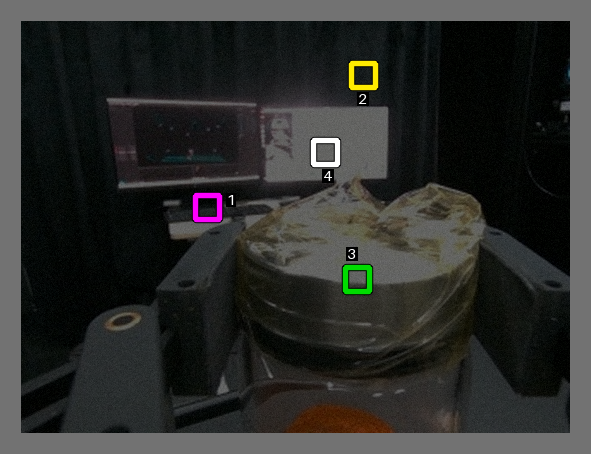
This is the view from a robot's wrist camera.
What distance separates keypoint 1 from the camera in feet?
6.1 feet
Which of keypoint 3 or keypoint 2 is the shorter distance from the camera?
keypoint 3
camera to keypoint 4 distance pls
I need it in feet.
6.6 feet
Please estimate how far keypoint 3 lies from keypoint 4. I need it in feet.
6.5 feet
